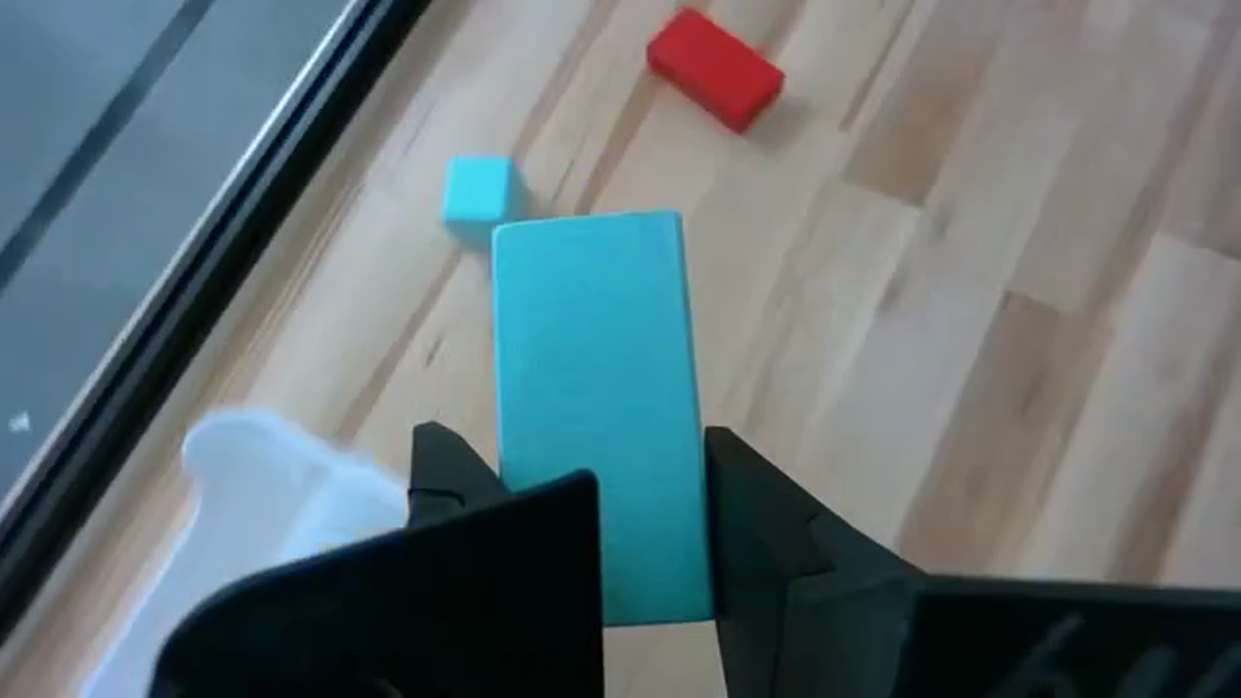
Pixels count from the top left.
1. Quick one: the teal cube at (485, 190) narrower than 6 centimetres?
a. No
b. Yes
b
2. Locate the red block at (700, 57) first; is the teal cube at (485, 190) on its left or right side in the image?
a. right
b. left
b
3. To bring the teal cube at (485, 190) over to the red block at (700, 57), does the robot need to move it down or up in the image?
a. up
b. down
a
